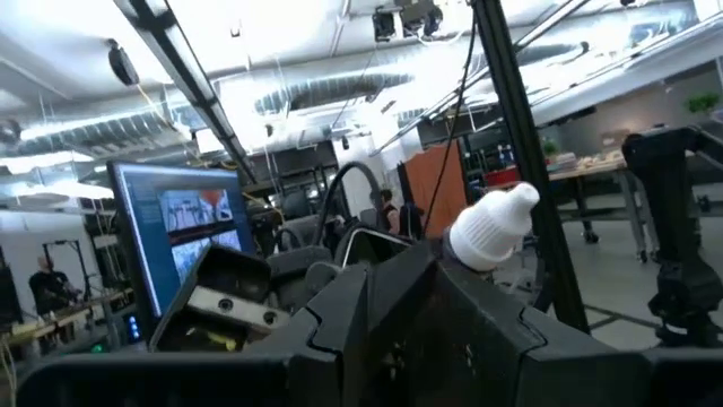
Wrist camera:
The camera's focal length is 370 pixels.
How long is the white cap?

2.7 cm

How wide does the white cap measure?

1.6 cm

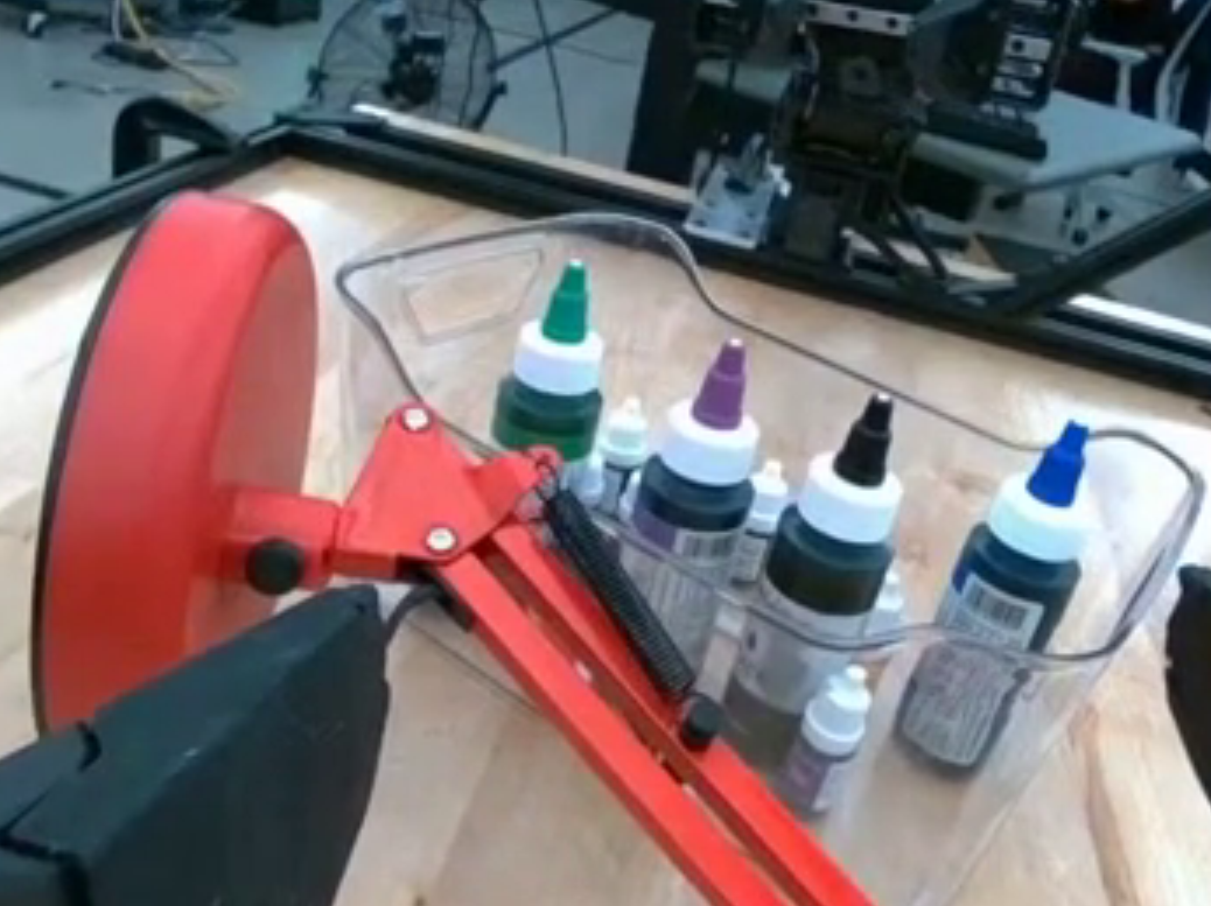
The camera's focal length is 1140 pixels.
How wide does the bottle @ 1016,575 measure?

3.5 cm

